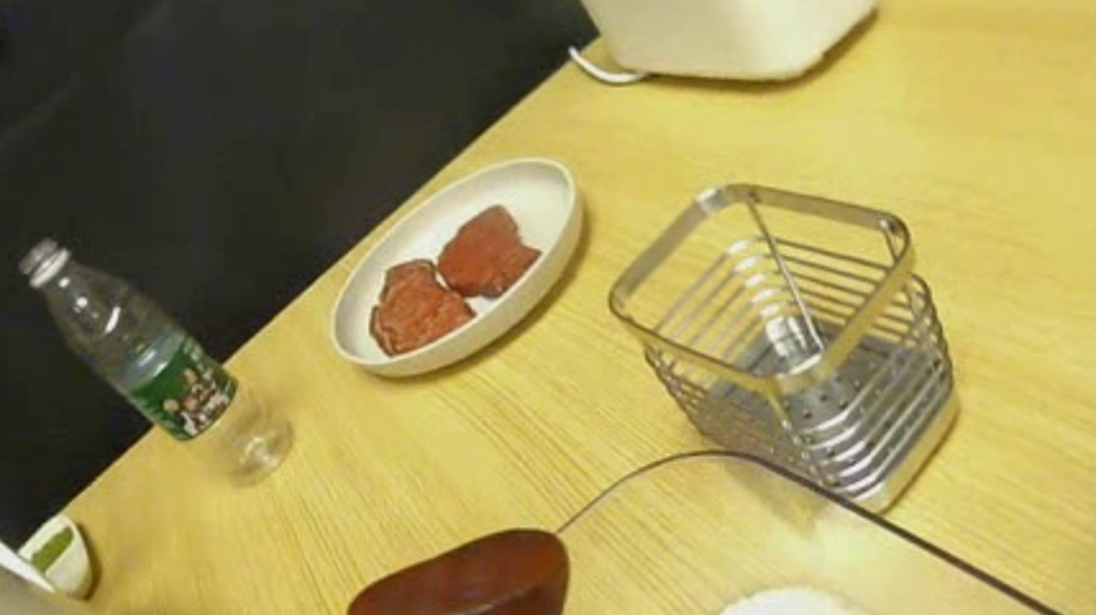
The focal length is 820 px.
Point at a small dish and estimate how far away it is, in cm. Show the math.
Position in the image: (533, 185)
Endpoints: (337, 350), (578, 194)
Size in the image = √((578 − 337)² + (350 − 194)²) = 287 px
Physical size ≈ 20.3 cm
Distance from the camera = focal length × physical size / size in the image = 820 × 20.3 / 287 = 58.0 cm
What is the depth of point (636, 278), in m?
0.289
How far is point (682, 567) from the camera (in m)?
0.280
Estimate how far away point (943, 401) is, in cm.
24.5
